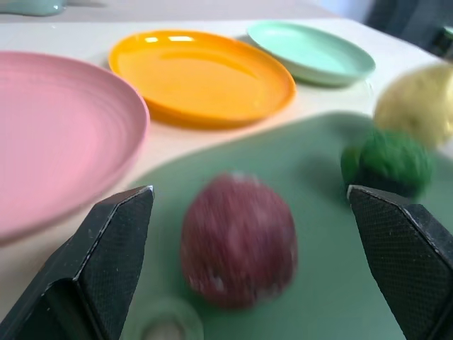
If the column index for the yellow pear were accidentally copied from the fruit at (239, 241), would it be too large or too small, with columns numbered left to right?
too small
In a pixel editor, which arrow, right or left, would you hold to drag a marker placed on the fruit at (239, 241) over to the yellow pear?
right
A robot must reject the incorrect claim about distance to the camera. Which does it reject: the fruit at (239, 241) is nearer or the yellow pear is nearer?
the yellow pear is nearer
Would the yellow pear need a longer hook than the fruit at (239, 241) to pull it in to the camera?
yes
